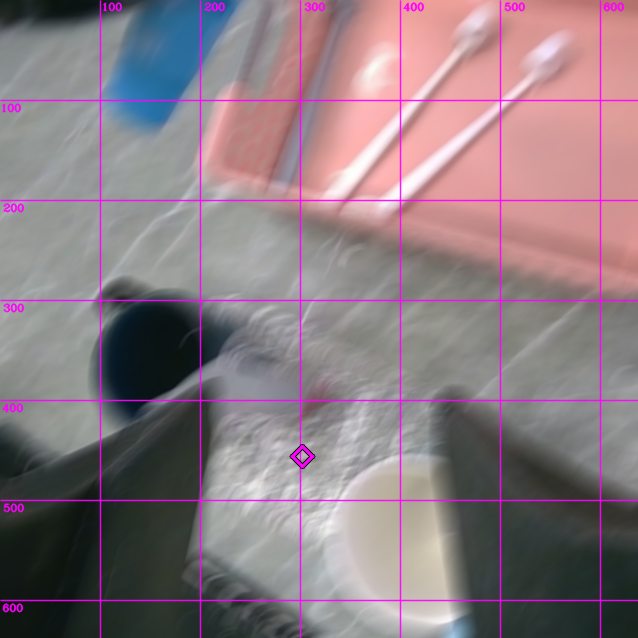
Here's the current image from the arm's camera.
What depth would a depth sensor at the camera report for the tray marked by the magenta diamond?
roughly 43.2 cm
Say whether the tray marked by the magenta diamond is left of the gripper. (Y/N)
Y
